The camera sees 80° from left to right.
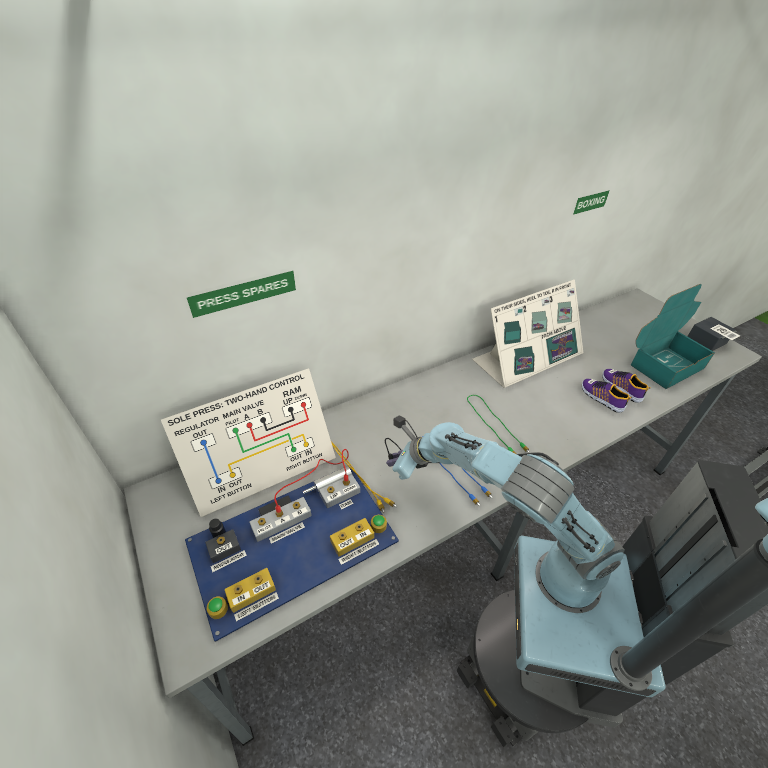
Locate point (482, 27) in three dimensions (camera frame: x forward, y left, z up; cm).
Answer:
(107.5, -23.2, 84.1)

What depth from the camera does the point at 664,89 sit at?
1.513m

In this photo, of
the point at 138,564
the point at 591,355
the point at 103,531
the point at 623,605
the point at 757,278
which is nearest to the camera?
the point at 103,531

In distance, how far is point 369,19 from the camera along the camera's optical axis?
944 millimetres

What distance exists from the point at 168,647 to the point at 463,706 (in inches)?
45.12

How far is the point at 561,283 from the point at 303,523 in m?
1.402

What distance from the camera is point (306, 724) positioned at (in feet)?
5.275

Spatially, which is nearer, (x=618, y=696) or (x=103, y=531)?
(x=103, y=531)

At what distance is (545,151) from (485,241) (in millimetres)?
313

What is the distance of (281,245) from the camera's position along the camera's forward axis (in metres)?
1.149

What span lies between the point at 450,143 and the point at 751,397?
9.202 feet

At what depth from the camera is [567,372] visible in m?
1.768

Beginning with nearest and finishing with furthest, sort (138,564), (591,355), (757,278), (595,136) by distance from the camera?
(138,564) < (595,136) < (591,355) < (757,278)

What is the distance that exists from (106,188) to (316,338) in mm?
652

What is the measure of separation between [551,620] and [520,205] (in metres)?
1.228

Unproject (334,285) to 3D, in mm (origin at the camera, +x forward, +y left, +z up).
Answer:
(1308, 142, 283)

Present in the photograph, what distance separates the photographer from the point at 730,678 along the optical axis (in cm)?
173.9

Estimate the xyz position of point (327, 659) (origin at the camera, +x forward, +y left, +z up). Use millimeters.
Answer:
(1758, 218, -1063)

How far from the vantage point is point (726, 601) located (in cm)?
74.5

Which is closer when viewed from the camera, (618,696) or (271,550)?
(271,550)

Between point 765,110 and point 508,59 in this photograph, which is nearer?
point 508,59

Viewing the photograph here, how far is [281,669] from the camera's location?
1730 millimetres

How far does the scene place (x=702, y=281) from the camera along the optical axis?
2.618 m
